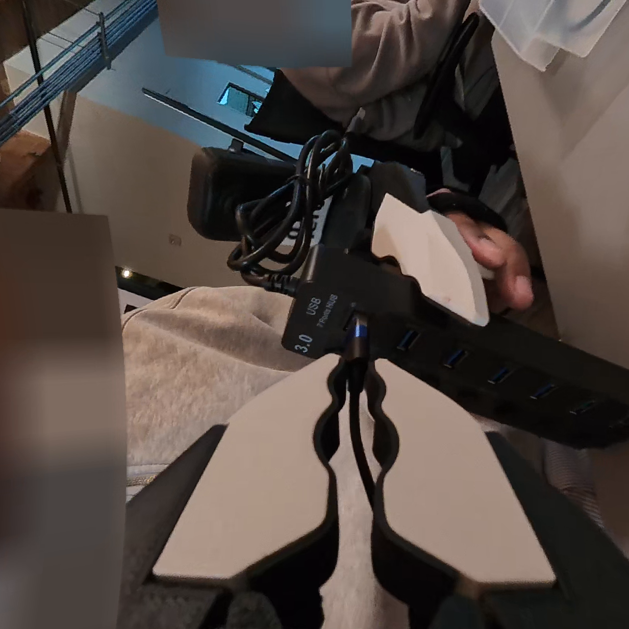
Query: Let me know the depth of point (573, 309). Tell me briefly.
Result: 25.1 centimetres or so.
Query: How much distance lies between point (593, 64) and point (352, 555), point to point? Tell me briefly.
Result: About 41.1 centimetres, straight-line.
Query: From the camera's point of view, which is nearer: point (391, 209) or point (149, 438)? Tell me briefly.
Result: Point (391, 209), by the look of it.
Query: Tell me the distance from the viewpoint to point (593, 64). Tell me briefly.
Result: 33.7 centimetres or so.
